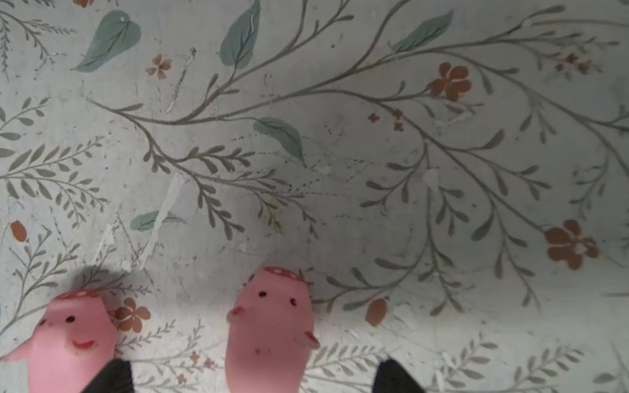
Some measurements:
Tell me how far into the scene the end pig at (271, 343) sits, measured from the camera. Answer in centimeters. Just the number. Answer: 13.1
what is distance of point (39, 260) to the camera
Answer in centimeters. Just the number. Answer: 14.8
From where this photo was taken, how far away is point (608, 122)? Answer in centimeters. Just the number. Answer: 16.9
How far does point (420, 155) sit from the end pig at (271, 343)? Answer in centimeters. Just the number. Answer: 9.2
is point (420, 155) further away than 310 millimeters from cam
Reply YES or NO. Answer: NO
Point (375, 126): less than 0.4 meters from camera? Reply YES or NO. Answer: YES
